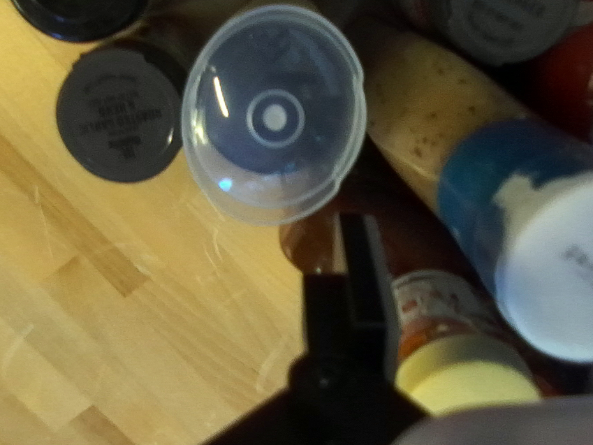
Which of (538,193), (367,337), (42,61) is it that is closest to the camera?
(367,337)

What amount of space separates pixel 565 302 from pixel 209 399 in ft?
0.92

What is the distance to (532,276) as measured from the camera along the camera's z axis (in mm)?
151

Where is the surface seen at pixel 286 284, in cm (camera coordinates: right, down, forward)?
(-0.5, 3.2, 37.8)

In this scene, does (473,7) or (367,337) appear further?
(473,7)

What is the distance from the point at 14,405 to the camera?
39.3 centimetres

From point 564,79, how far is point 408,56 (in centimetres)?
4.9

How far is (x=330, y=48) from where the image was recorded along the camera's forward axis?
0.21m

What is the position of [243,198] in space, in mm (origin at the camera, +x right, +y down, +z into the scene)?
(-16, -8, 226)

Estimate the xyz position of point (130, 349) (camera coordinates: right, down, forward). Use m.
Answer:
(-0.088, 0.067, 0.385)

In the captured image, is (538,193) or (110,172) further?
(110,172)

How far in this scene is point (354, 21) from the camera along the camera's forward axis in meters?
0.26

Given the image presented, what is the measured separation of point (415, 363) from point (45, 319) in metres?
0.26

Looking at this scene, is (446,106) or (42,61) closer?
(446,106)

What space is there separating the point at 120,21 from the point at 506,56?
0.12 meters

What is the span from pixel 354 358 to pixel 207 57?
0.378 ft

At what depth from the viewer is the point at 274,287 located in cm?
37.8

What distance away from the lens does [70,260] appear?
14.40 inches

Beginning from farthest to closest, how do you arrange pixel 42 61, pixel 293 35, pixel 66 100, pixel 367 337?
pixel 42 61 > pixel 66 100 > pixel 293 35 > pixel 367 337

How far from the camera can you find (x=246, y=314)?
383 mm

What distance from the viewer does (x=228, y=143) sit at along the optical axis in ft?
0.71

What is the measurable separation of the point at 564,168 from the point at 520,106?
56 mm

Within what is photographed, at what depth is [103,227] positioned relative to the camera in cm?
36.0
